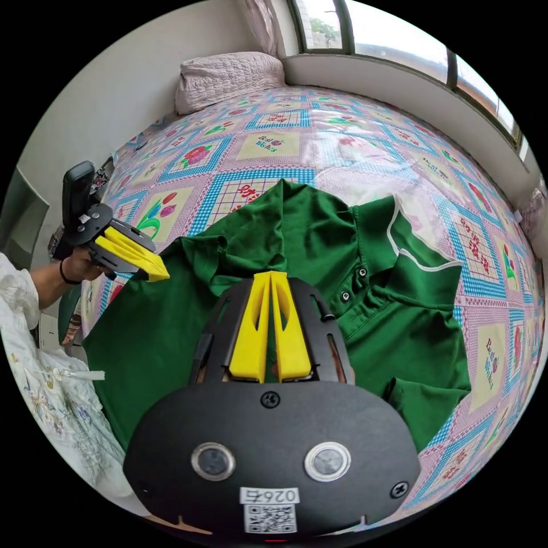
depth of the spot at (273, 178) relative to the spot at (197, 252), how much more
(Unit: cm)
7cm
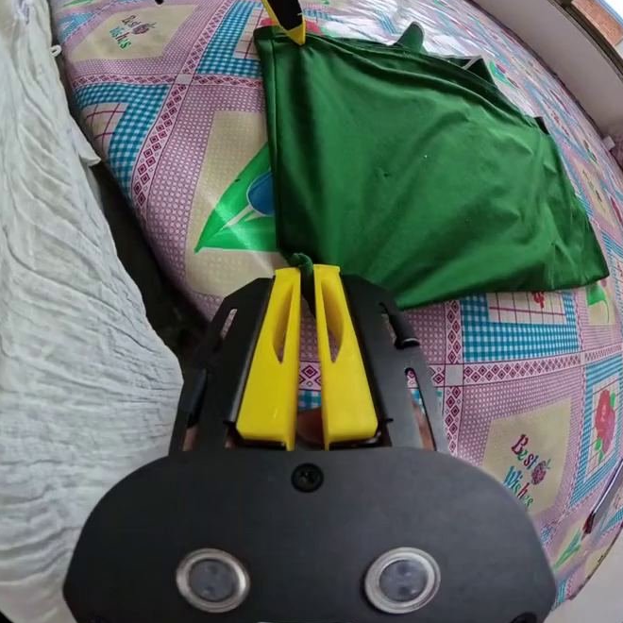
depth of the spot at (509, 398) relative to the spot at (123, 173), how much more
(Unit: cm)
7cm
